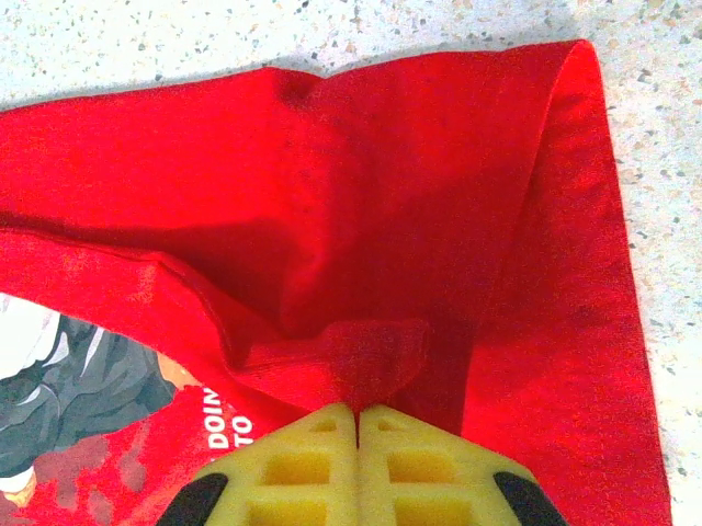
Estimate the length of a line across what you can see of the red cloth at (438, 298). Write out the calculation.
Real size ~ 19.8 cm
Edge pixels: (109, 328), (632, 281)
Size in the image = sqrt((632 - 109)**2 + (328 - 281)**2) = 525 px
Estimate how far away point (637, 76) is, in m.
0.122
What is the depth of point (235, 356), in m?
0.143
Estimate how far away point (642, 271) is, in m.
0.123
